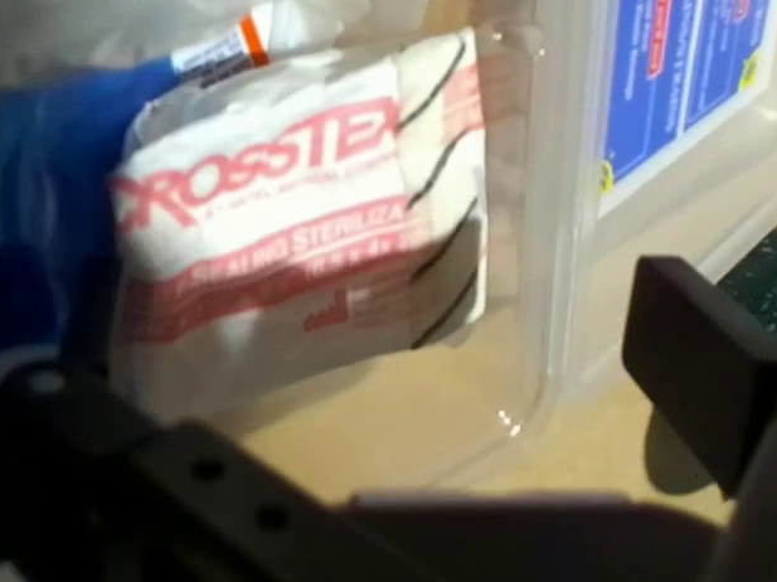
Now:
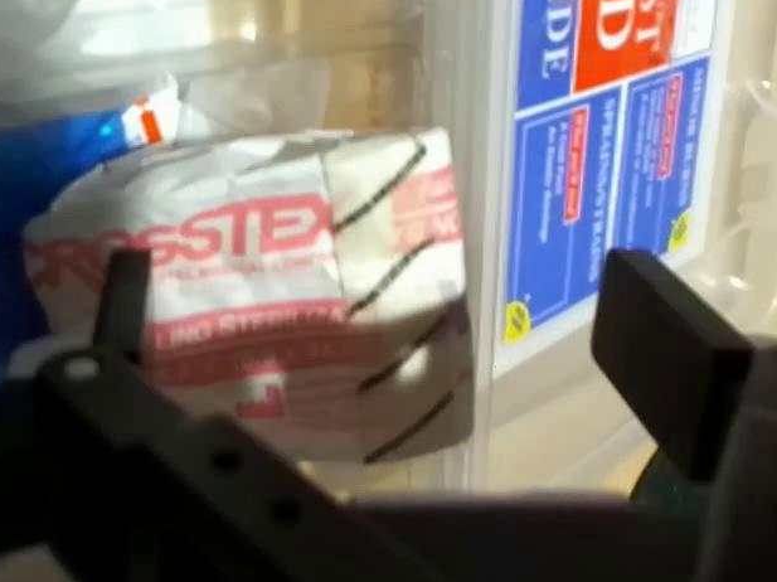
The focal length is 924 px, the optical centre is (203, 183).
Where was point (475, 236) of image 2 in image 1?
[576, 100]
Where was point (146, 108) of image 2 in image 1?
[247, 18]
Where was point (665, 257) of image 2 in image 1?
[734, 97]
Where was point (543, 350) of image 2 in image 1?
[619, 204]
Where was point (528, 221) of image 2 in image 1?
[616, 80]
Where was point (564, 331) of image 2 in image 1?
[646, 178]
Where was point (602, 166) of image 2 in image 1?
[685, 17]
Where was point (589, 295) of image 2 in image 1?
[667, 145]
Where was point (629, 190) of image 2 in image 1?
[707, 37]
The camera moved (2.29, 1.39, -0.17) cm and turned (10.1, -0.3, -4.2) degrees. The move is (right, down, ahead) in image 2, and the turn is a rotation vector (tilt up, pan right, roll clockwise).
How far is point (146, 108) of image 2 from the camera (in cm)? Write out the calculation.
Match in image 1: (247, 18)
Lens distortion: small
Without the rotation = (247, 18) rotated by (-10.1, 0.3, 4.2) degrees = (257, 186)
Parallax in x = 257 - 146 = 111 px
Pixels from centre = 257 - 203 = 54 px
Depth = (focal length * move right - pixels from centre * move ahead) / parallax = (924 * 2.29 - 54 * (-0.17)) / 111 = (2115.96 - (-9.18)) / 111 = 2125.14 / 111 = 19.1 cm
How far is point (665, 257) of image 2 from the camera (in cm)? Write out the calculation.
Match in image 1: (734, 97)
Lens distortion: small
Without the rotation = (734, 97) rotated by (-10.1, 0.3, 4.2) degrees = (741, 300)
Parallax in x = 741 - 665 = 76 px
Pixels from centre = 741 - 203 = 538 px
Depth = (focal length * move right - pixels from centre * move ahead) / parallax = (924 * 2.29 - 538 * (-0.17)) / 76 = (2115.96 - (-91.46)) / 76 = 2207.42 / 76 = 29.0 cm
